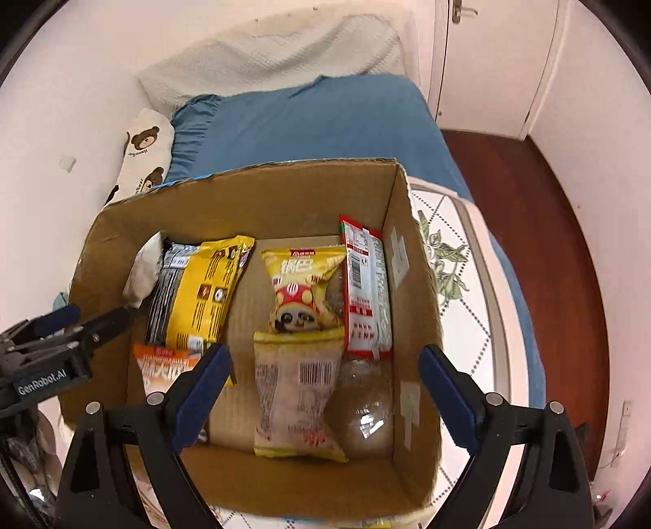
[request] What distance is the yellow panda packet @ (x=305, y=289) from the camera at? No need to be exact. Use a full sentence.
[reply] The depth of the yellow panda packet @ (x=305, y=289) is 21 cm.
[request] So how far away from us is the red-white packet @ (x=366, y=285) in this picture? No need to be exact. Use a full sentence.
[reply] Looking through the camera, the red-white packet @ (x=366, y=285) is about 23 cm away.
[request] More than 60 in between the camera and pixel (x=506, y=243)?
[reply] no
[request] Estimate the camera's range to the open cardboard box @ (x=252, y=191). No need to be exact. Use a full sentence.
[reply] Along the camera's viewing axis, the open cardboard box @ (x=252, y=191) is 21 cm out.
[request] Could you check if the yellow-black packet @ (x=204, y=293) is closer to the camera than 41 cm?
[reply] yes
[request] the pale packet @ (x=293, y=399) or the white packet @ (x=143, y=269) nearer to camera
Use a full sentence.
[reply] When the pale packet @ (x=293, y=399) and the white packet @ (x=143, y=269) are compared by distance to the camera, the closer is the pale packet.
